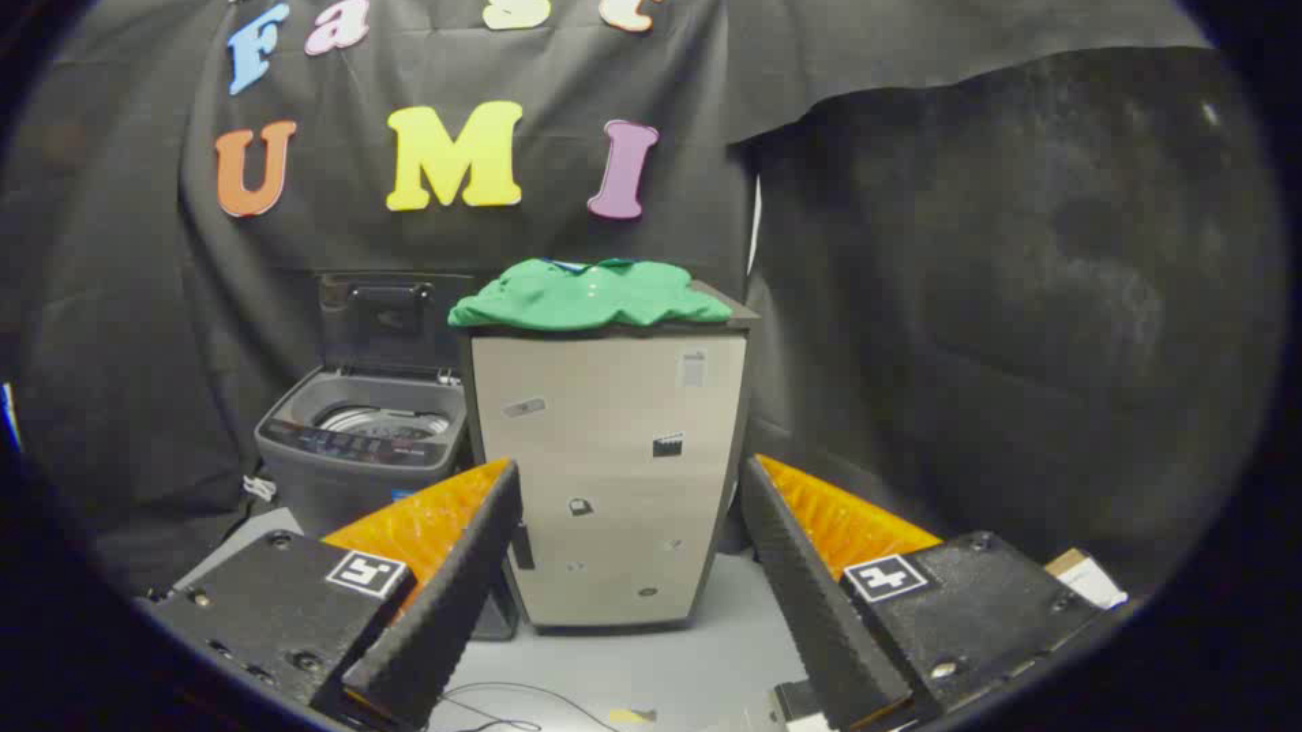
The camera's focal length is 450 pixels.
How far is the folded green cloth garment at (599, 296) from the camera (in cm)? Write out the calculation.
Actual size ≈ 34.2 cm
Endpoints: (466, 296), (715, 296)
Size in the image = 715 - 466 = 249 px
Distance from the camera = focal length × actual size / size in the image = 450 × 34.2 / 249 = 61.8 cm
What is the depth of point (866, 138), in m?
0.680
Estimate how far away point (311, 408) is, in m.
0.672
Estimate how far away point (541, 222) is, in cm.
112.6
